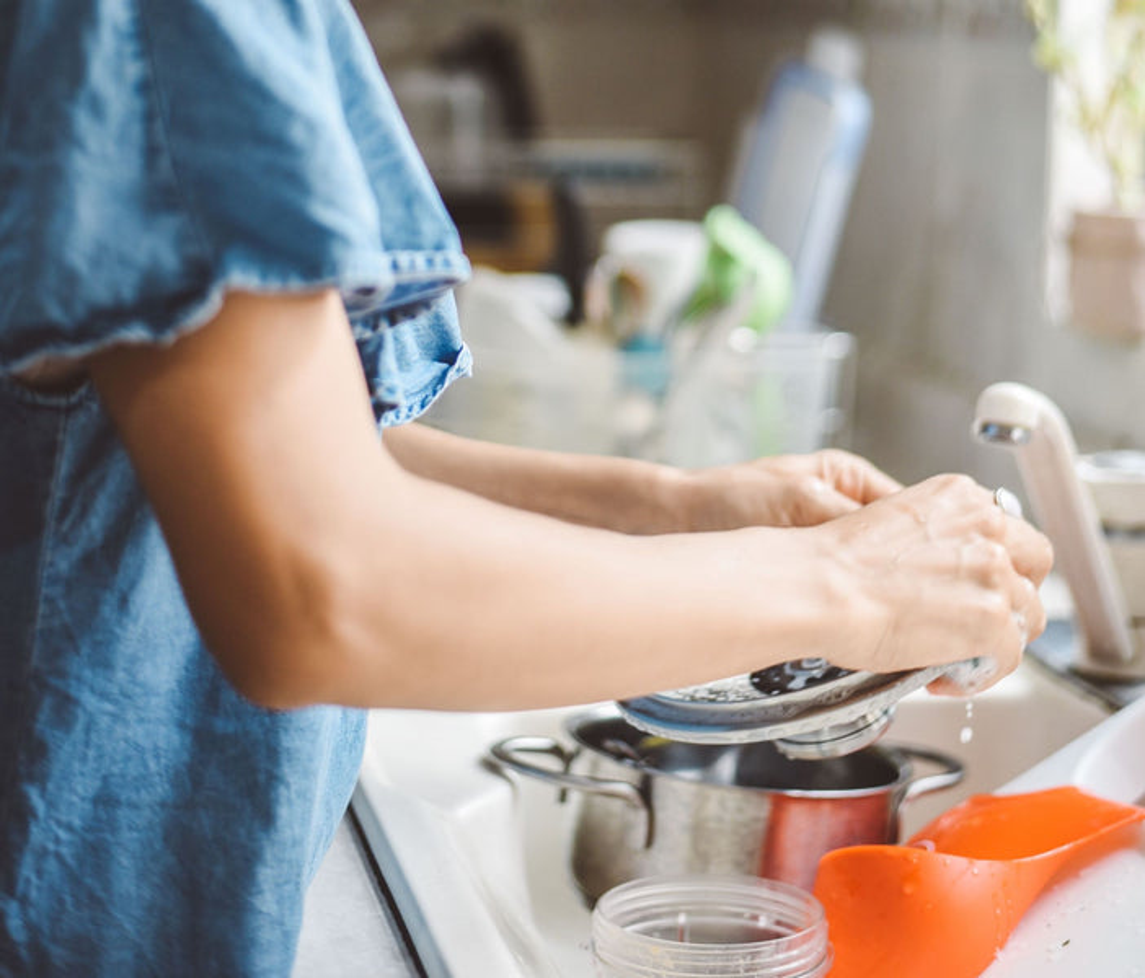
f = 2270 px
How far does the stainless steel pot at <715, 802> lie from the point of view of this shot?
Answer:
approx. 1.197 metres
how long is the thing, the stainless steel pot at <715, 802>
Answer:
approx. 0.250 metres
